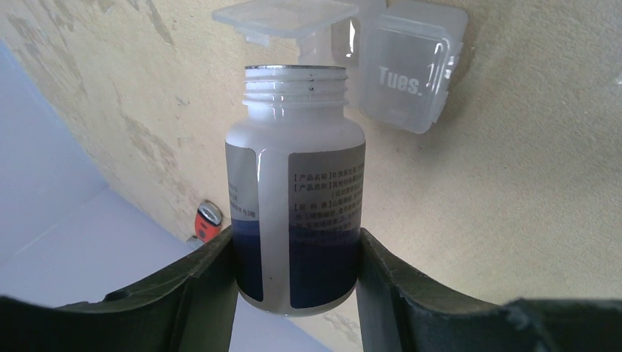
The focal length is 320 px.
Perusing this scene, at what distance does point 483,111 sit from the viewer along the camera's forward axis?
0.124 metres

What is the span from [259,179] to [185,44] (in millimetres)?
145

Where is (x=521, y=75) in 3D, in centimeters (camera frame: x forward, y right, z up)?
(10.7, 7.1, 3.5)

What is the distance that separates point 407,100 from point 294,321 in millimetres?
593

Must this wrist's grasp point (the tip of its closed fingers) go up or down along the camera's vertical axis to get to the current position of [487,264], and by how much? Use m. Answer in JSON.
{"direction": "down", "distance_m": 0.026}

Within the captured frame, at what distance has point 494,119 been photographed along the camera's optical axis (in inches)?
4.84

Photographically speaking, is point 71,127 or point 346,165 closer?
point 346,165

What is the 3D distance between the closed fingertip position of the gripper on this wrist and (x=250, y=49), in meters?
0.100

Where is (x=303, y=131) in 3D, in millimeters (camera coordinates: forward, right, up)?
(97, -4, 14)

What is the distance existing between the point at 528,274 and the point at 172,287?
0.594 ft

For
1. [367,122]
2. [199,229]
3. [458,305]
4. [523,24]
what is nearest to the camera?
[458,305]

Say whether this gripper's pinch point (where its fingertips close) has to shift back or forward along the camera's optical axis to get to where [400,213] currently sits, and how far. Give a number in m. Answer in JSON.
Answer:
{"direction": "forward", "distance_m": 0.049}

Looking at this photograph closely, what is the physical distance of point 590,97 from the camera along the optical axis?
10.1 centimetres

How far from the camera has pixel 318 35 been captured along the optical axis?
0.462ft

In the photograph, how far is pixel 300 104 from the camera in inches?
3.83

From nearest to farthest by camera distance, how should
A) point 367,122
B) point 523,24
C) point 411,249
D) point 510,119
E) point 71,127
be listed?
point 523,24 < point 510,119 < point 367,122 < point 411,249 < point 71,127

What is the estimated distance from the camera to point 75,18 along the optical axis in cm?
25.3

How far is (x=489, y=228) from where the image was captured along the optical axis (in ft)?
0.538

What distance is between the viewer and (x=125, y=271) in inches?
24.99

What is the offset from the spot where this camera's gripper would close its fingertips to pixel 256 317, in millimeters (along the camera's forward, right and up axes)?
(479, -109, -253)

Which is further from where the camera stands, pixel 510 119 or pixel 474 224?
pixel 474 224

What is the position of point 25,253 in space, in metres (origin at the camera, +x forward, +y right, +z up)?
(0.622, -0.576, -0.150)

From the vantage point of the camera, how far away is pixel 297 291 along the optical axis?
109 millimetres

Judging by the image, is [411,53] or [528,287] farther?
[528,287]

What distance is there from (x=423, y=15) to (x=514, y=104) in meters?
0.047

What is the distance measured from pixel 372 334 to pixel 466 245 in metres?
0.107

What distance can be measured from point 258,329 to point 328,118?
0.614 m
